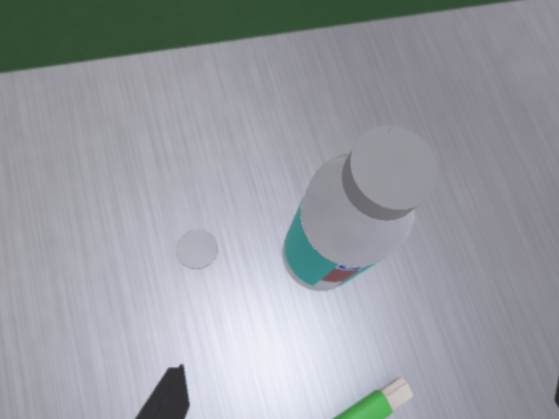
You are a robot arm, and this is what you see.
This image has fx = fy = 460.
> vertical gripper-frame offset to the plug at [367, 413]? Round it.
Down by 4 inches.
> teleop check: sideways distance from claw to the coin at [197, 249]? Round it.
Left by 3 inches.
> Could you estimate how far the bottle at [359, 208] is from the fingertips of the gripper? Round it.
~2 inches.
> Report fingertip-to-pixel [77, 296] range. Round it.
~8 inches.
